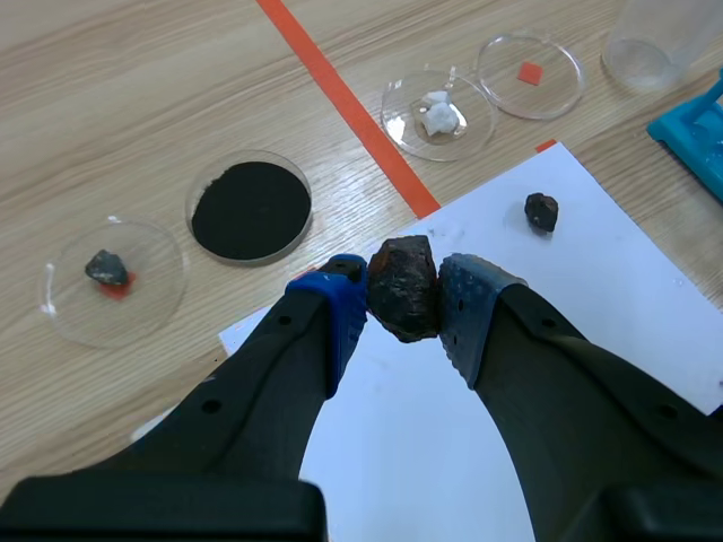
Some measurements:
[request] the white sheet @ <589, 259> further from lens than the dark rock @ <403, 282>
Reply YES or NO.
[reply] YES
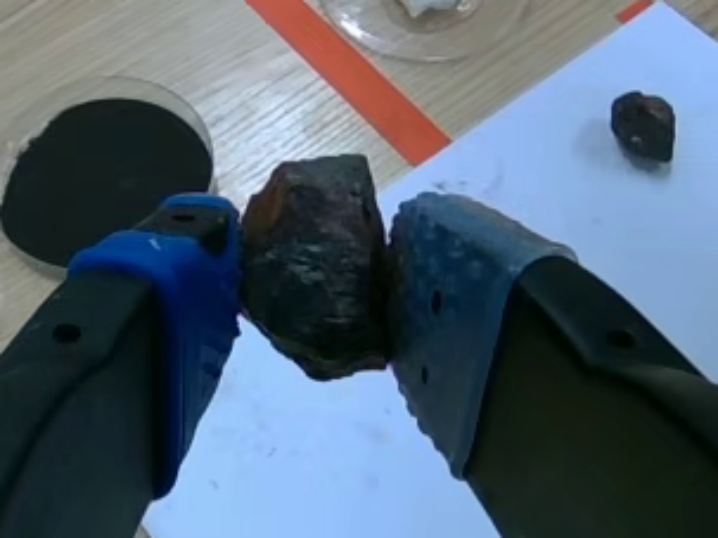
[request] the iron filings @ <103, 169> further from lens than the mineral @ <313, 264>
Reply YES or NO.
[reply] YES
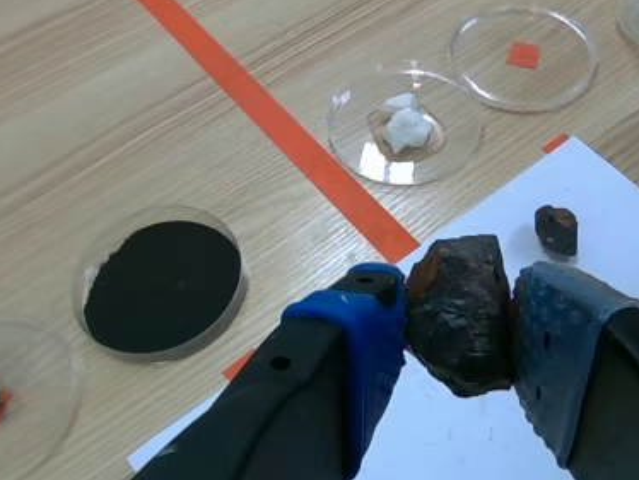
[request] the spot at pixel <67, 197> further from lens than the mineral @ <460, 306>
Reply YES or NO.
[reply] YES
